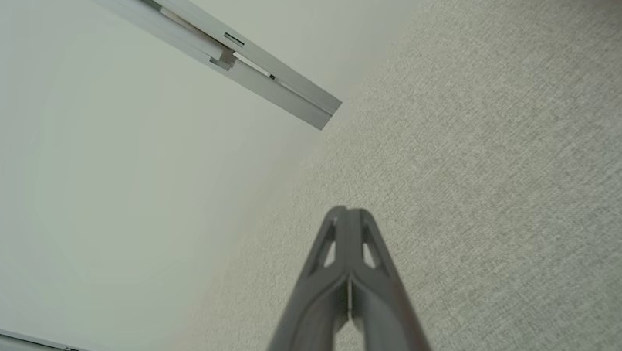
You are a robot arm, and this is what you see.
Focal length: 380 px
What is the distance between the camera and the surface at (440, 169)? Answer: About 8.7 inches from the camera.
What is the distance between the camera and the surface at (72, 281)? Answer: About 33.9 inches from the camera.
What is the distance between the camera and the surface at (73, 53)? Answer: About 24.1 inches from the camera.
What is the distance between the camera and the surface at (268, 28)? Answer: About 26.5 inches from the camera.
